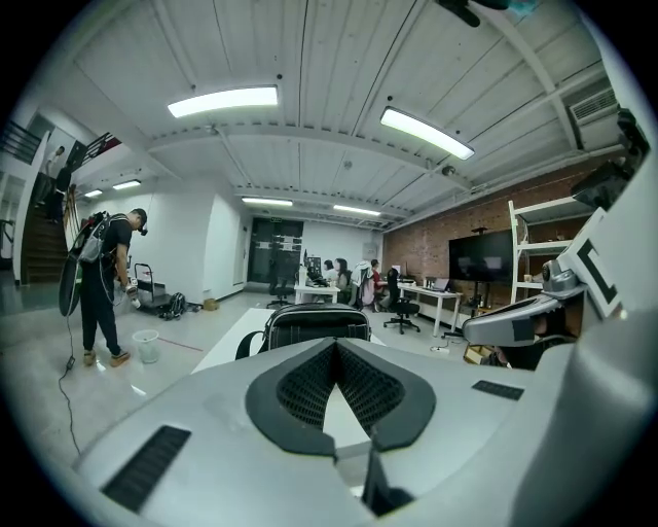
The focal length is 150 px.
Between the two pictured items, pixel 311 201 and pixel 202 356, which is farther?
pixel 311 201

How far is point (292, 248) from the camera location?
4.91 m

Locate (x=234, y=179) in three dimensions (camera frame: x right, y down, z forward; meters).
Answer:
(-2.269, -1.940, 3.002)

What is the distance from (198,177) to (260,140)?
1.89 metres

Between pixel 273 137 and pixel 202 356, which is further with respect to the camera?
pixel 273 137

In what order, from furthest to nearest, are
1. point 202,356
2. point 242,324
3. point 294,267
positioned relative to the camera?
1. point 294,267
2. point 202,356
3. point 242,324

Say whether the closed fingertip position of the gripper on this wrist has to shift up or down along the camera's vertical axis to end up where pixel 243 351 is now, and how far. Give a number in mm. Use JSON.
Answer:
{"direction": "down", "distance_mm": 142}

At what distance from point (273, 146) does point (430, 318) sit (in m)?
4.57

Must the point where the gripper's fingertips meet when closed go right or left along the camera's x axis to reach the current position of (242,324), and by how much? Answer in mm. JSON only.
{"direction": "left", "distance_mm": 414}

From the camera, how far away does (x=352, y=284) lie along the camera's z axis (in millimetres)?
2463

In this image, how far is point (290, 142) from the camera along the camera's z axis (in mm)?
1984

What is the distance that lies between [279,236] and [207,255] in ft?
8.03

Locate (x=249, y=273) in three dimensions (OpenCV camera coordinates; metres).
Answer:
(-2.712, 0.327, 4.690)

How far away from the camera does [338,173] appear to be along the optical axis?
2.79 meters

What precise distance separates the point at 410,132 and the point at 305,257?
6.453 ft

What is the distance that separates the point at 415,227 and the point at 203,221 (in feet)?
16.70

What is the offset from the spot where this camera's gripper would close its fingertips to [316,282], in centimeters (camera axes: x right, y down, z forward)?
(-23.8, 21.3, 200.9)

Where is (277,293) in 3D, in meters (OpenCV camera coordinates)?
(-1.268, 0.698, 3.386)

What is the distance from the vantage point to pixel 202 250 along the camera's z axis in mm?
2549

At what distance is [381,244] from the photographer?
5.39 m

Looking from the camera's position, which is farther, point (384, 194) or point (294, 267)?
point (294, 267)

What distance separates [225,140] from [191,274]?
2522 millimetres

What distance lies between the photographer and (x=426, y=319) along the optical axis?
10.288 ft

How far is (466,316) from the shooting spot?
2.20 m

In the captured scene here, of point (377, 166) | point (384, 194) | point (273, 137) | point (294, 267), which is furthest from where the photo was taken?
point (294, 267)

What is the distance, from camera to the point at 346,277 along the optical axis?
245.1 cm

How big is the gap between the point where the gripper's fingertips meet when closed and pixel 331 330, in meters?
0.26
